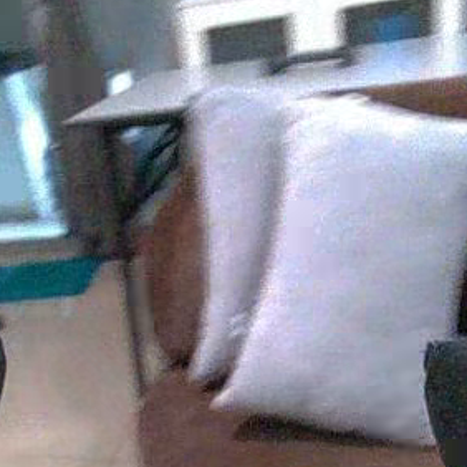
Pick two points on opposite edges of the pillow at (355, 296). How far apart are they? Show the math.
Actual size: about 40.8 cm
Edge pixels: (324, 428), (400, 109)
Size in the image = sqrt((400 - 324)^2 + (428 - 109)^2) = 328 px
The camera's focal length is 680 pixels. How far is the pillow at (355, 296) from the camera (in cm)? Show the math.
Distance from the camera = focal length * actual size / size in the image = 680 * 40.8 / 328 = 84.6 cm
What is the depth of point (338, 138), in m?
0.83
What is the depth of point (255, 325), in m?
0.83
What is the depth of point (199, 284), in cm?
101.4
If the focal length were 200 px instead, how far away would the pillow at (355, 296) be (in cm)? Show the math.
Distance from the camera = focal length * actual size / size in the image = 200 * 40.8 / 328 = 24.9 cm
